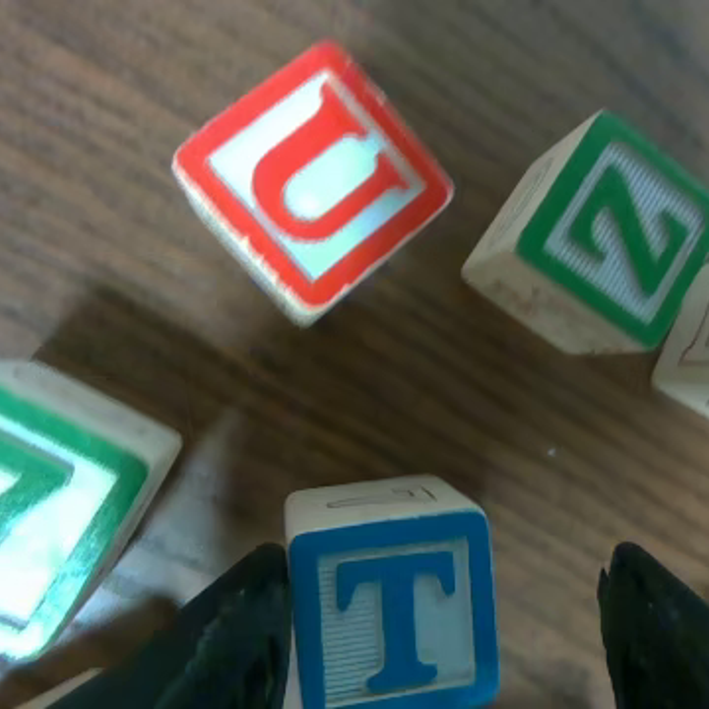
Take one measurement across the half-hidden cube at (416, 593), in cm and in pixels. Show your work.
True span ~ 2.9 cm
Edges: (294, 603), (492, 587)
Span in the image = sqrt((492 - 294)**2 + (603 - 587)**2) = 199 px
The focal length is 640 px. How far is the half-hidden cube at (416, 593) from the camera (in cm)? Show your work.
Depth = focal length * true span / span in the image = 640 * 2.9 / 199 = 9.3 cm
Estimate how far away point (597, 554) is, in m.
0.14
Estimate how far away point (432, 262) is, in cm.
12.8
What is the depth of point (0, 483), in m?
0.08
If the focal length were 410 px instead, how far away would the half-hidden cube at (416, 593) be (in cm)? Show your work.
Depth = focal length * true span / span in the image = 410 * 2.9 / 199 = 6.0 cm
